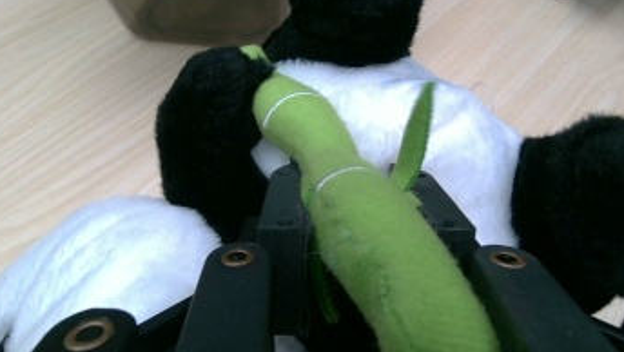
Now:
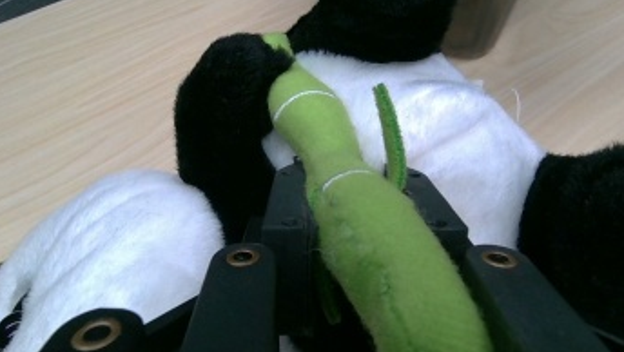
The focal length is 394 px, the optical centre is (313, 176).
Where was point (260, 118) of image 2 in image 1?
moved
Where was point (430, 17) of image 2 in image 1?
moved
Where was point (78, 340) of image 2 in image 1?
on the gripper
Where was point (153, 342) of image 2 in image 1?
on the gripper
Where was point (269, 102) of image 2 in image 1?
moved
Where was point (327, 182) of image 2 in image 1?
moved
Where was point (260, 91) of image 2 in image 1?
moved
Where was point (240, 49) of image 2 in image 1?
moved
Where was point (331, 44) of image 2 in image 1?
moved
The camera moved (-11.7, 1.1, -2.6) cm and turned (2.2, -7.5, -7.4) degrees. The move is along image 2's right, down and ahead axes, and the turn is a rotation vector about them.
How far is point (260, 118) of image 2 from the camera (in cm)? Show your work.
Same point in image 1: it moved, so can't triangulate
Depth ≈ 11.6 cm
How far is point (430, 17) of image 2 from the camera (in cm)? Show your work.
Same point in image 1: it moved, so can't triangulate
Depth ≈ 12.1 cm
